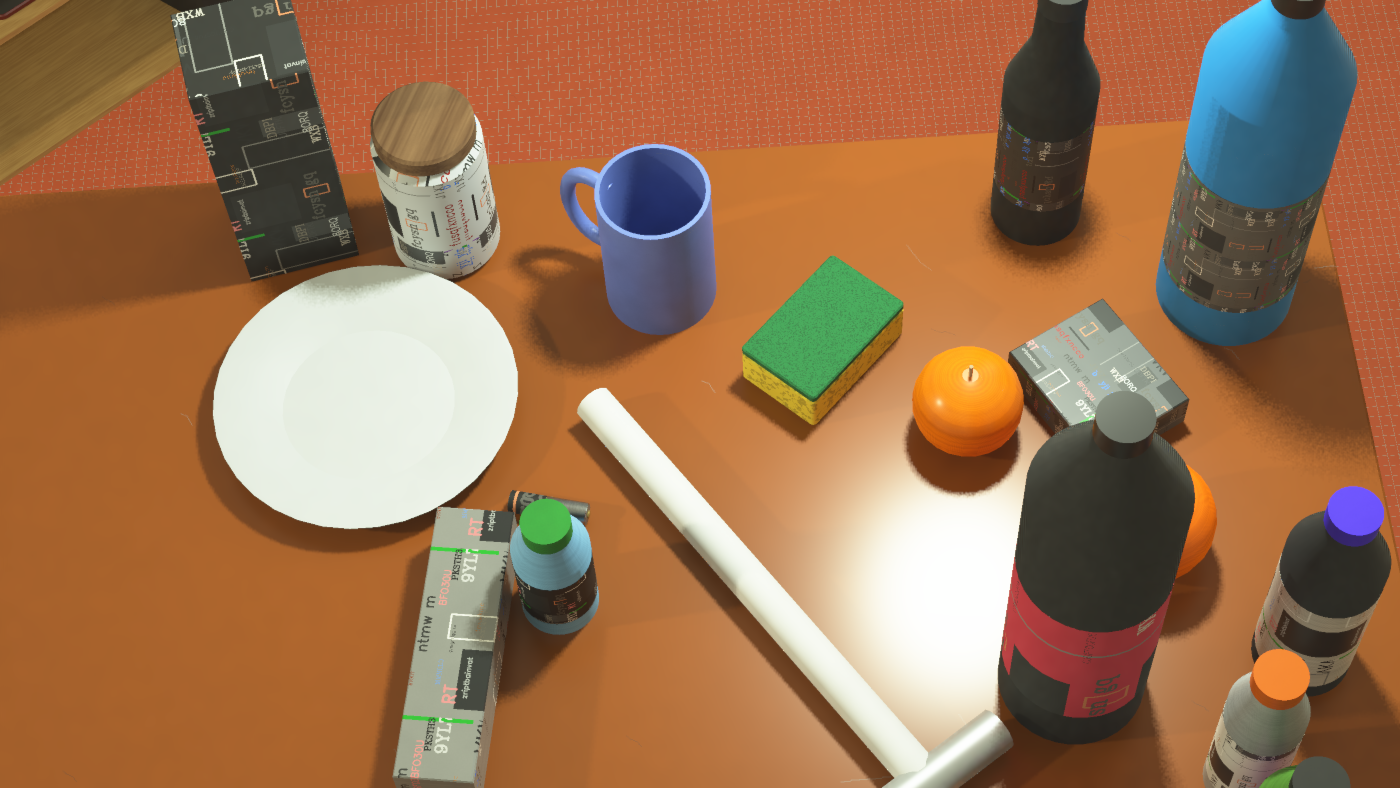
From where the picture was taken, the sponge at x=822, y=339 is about 1.61 m away.
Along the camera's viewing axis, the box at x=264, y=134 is 1.56 m out.
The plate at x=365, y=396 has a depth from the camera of 1.63 m.
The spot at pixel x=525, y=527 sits 1.47 m from the camera.
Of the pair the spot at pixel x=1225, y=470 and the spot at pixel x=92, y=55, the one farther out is the spot at pixel x=92, y=55.
